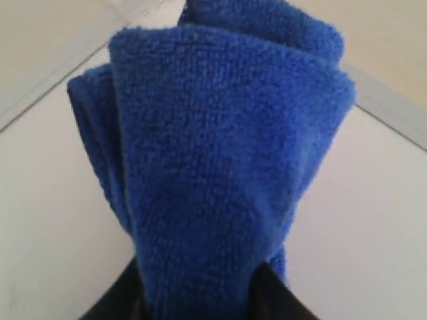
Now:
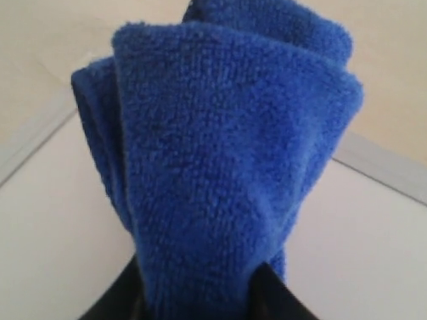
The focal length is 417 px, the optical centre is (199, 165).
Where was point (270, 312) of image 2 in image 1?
on the gripper
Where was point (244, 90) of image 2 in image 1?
moved
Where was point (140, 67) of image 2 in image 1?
moved
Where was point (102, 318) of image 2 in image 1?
on the gripper
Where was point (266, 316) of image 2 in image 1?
on the gripper
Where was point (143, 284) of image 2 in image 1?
on the gripper
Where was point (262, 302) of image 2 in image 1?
on the gripper
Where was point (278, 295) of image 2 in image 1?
on the gripper
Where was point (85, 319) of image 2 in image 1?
on the gripper
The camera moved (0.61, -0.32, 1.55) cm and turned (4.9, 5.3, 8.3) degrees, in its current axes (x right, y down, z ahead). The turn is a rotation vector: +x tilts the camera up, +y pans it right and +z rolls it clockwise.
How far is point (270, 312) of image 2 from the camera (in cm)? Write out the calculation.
Match in image 1: it moves with the camera, so can't triangulate
Depth by eye ≈ 8.2 cm
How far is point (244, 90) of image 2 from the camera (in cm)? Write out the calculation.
Match in image 1: it moved, so can't triangulate
Depth by eye ≈ 9.9 cm
